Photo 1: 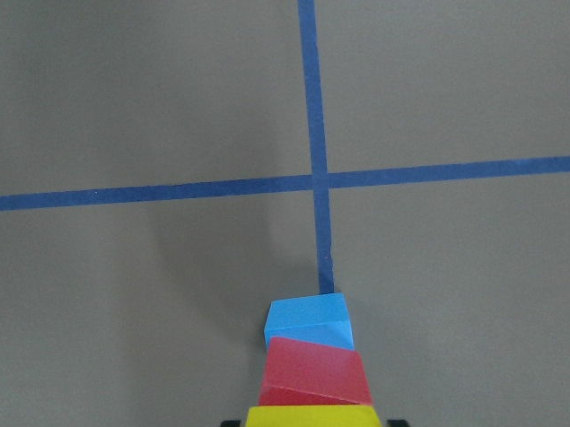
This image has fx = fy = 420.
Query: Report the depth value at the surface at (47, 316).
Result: Looks like 287 mm.
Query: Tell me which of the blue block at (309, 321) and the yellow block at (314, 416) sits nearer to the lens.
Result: The yellow block is nearer.
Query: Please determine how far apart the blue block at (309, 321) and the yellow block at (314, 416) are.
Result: The distance is about 78 mm.
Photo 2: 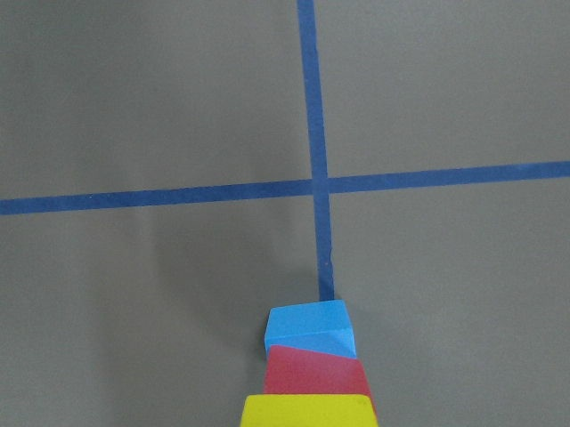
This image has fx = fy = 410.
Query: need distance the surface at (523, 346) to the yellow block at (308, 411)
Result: Around 186 mm, point to point.
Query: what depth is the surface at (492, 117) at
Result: The camera is 253 mm from the surface at (492, 117).
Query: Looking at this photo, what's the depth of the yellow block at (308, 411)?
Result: About 159 mm from the camera.
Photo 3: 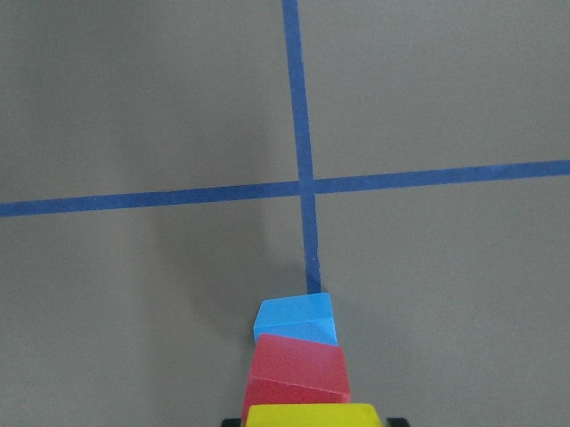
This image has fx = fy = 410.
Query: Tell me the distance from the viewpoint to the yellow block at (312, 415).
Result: It's 155 mm away.
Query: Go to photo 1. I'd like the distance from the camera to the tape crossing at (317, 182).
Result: Its depth is about 267 mm.
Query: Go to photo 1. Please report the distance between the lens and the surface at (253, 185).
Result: 269 mm from the camera.
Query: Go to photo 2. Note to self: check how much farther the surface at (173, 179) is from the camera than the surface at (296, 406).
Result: The surface at (173, 179) sits 101 mm further back.
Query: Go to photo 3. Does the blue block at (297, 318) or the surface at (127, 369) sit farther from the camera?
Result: The surface at (127, 369) lies farther out.
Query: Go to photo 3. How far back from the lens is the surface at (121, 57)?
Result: About 275 mm.
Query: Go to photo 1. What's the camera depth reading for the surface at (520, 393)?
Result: Depth: 280 mm.
